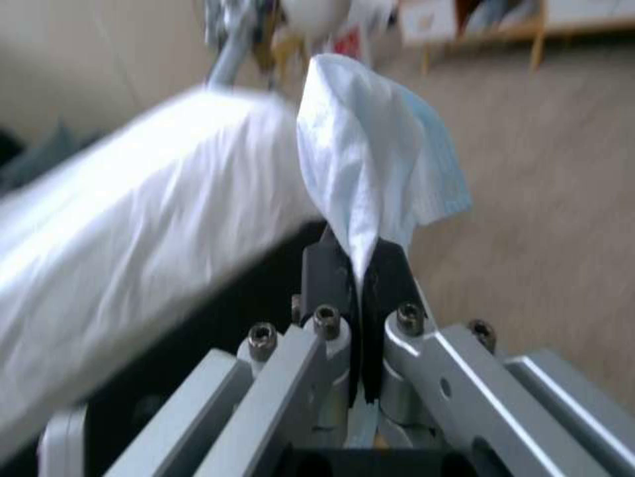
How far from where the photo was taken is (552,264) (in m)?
0.779

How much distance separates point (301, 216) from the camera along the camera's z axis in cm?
65.9

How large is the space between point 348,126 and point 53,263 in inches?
24.52

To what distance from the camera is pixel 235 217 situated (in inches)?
23.43

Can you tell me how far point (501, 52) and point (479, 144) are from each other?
77.8 cm

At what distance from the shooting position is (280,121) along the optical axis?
588 millimetres

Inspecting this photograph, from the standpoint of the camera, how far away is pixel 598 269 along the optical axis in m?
0.725

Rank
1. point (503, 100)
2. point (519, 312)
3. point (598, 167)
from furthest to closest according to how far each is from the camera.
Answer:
point (503, 100) > point (598, 167) > point (519, 312)

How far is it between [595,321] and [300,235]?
2.021ft

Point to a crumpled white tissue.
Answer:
[370, 159]

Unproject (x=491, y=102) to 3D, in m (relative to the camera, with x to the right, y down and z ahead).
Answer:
(0.763, -0.448, 1.427)

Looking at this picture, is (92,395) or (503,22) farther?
(503,22)

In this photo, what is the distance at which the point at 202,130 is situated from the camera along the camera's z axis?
599 mm

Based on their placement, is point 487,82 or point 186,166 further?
point 487,82

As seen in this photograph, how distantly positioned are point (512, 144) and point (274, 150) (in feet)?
3.225

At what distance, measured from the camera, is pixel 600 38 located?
4.567ft

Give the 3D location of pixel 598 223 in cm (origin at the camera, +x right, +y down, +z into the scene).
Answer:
(69.7, -2.4, 80.1)

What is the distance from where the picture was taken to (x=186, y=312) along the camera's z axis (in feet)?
2.162
